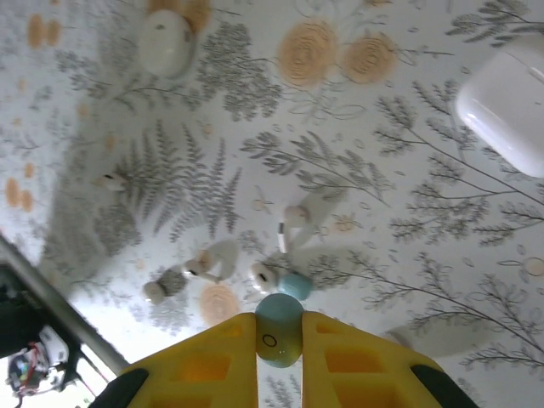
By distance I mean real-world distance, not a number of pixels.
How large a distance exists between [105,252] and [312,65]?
0.877ft

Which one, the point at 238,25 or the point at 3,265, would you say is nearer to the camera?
the point at 238,25

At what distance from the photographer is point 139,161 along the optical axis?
11.78 inches

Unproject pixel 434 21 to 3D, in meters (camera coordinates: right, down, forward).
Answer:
(0.085, -0.096, 0.174)

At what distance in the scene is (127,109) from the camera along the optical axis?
0.30m

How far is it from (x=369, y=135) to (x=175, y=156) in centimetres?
16.0

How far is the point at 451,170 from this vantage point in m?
0.17

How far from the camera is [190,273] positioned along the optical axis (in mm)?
255

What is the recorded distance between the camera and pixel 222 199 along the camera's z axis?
0.828 feet

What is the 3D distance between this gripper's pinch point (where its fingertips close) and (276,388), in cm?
17.2

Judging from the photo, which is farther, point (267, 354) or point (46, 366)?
point (46, 366)

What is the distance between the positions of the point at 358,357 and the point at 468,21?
0.578ft

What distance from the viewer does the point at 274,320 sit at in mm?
87

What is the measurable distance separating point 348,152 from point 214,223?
0.12 meters

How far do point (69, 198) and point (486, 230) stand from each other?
387 millimetres

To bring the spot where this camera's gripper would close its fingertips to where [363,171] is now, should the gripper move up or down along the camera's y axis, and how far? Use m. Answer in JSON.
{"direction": "up", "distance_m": 0.055}

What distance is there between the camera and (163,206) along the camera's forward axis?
0.937ft

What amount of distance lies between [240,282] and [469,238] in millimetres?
154

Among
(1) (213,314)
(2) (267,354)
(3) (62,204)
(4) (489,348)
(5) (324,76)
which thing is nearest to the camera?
(2) (267,354)

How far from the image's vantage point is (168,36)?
0.25m

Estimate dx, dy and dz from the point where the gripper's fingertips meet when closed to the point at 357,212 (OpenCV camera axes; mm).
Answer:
(49, -31, 107)

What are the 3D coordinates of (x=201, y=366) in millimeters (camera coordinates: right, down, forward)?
(-16, 36, 72)

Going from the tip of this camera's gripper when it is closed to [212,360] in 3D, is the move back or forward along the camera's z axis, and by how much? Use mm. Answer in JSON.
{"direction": "back", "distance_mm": 21}

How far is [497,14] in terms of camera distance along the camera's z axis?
16.0 centimetres

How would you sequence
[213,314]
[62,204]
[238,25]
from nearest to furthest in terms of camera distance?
[238,25]
[213,314]
[62,204]

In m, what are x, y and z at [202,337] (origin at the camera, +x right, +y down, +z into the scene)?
(-0.017, 0.031, 0.076)

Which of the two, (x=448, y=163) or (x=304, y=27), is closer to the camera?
(x=448, y=163)
